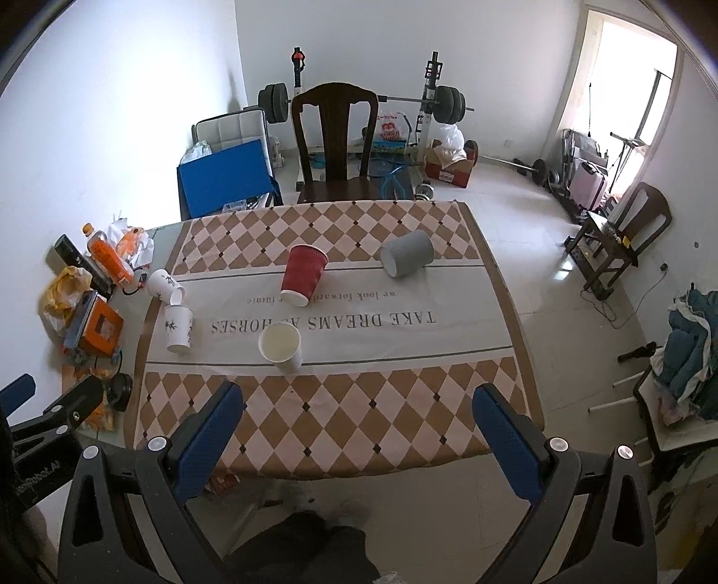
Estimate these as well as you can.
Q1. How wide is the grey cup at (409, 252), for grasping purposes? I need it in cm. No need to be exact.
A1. About 8 cm

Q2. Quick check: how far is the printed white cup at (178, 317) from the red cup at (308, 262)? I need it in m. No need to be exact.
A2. About 0.30 m

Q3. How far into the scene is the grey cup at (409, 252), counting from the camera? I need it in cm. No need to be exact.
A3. About 57 cm

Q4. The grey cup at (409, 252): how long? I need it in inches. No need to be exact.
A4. About 5 in

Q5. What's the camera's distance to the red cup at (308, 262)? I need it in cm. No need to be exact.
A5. About 56 cm

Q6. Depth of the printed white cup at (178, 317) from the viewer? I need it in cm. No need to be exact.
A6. About 49 cm

